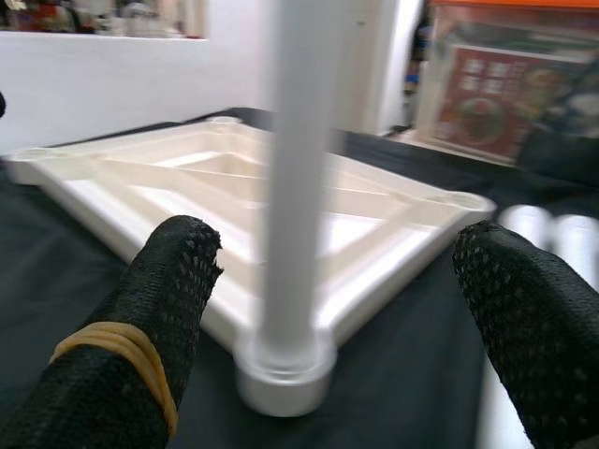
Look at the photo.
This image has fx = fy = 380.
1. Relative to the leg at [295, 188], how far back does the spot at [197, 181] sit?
0.32 m.
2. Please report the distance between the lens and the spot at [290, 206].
0.16 m.
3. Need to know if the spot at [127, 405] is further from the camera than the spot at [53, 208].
No.
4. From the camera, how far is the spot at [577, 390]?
0.06 m.
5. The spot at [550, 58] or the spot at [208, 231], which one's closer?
The spot at [208, 231].
